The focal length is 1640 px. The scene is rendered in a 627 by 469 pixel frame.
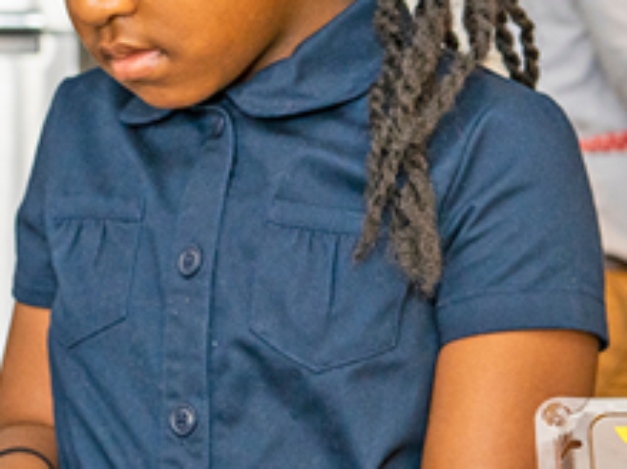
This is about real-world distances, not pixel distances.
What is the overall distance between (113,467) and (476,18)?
0.35 metres

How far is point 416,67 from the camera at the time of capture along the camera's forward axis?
0.92m

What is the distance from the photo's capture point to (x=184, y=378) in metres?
0.94

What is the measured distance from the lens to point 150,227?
0.97 m

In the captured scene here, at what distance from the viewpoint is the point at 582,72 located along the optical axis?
1780 mm

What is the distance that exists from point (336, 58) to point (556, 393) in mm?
231

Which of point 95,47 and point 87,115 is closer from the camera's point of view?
point 95,47

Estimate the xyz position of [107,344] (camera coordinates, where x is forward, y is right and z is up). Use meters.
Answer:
(0.97, -0.12, -0.07)

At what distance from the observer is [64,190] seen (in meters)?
1.02

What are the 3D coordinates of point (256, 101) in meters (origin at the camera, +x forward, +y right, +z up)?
(0.95, -0.03, 0.08)

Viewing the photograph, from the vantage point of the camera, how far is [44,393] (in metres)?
1.04

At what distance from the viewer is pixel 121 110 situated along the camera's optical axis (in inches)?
39.8

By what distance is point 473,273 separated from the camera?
0.90 m

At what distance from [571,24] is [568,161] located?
0.85 metres

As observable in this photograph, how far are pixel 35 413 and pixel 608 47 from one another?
33.5 inches

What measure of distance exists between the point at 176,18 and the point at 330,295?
0.19m

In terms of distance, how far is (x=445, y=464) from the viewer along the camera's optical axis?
2.88 ft

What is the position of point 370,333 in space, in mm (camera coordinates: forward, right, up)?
(922, 32, -55)

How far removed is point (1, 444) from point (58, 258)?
0.12 meters
